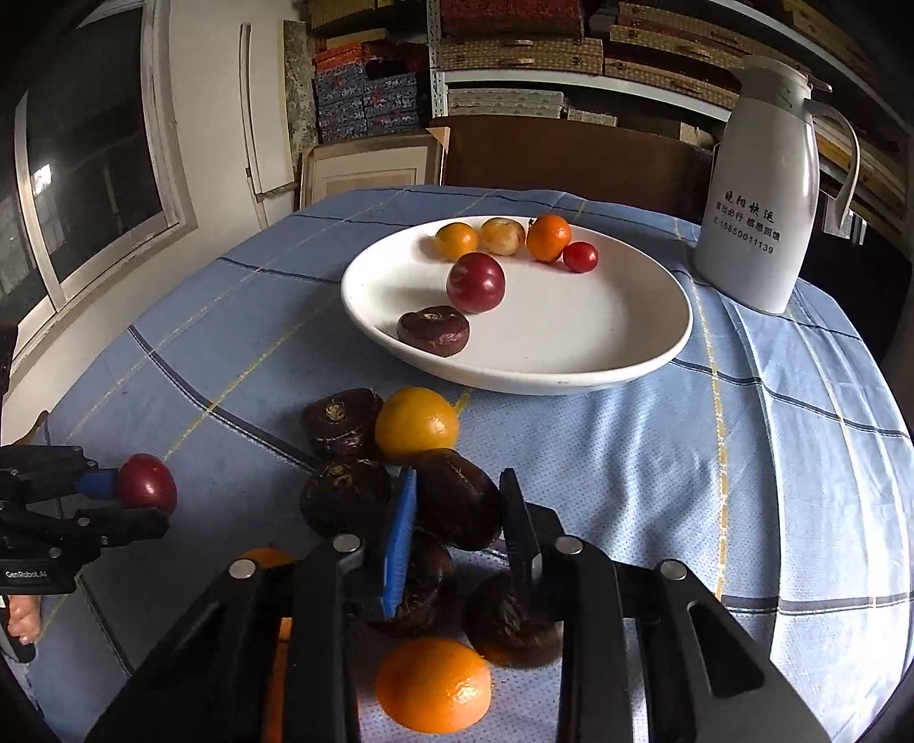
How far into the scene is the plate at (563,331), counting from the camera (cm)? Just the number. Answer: 23.1
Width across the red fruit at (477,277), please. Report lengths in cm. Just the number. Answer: 3.9
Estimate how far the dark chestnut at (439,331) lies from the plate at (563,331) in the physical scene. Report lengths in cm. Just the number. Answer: 9.1
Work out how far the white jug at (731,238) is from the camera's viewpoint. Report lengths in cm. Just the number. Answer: 26.3
